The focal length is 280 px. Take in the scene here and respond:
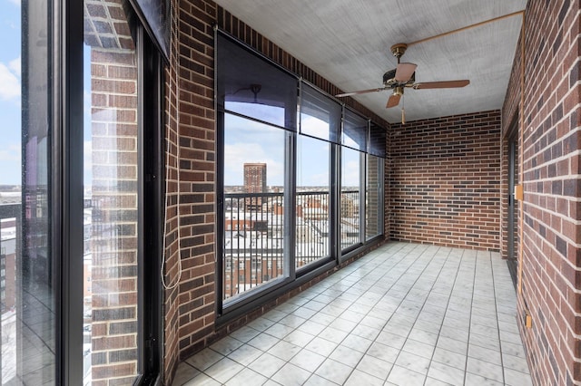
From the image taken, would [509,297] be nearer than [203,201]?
No

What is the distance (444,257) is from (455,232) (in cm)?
108

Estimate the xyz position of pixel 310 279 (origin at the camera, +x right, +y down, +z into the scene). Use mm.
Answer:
(254, 1078, 3520)

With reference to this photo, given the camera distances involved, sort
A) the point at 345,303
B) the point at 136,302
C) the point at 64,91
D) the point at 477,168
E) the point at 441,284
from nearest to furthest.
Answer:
the point at 64,91 → the point at 136,302 → the point at 345,303 → the point at 441,284 → the point at 477,168

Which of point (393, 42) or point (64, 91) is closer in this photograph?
point (64, 91)

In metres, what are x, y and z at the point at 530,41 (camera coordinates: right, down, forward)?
(1.74, -1.10, 2.05)

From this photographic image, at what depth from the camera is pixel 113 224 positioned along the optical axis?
139 cm

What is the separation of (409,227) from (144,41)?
5.96m

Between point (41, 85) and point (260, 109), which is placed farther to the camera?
point (260, 109)

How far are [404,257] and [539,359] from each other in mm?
3339

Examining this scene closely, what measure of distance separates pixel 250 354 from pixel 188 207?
118 cm

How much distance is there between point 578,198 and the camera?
102 centimetres

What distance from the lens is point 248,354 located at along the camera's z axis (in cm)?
210

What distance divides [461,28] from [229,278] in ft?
10.5

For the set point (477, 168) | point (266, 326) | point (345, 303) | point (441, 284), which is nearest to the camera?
point (266, 326)

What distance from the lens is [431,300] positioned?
10.2 ft

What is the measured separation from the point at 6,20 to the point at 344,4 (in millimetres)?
2190

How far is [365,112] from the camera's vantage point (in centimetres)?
510

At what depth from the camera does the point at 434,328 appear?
8.21ft

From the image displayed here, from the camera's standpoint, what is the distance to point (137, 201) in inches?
62.1

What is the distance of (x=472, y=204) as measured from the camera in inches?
220

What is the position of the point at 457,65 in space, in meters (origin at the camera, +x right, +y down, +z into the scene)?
(1.94, -1.49, 3.30)

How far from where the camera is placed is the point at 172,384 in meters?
1.79
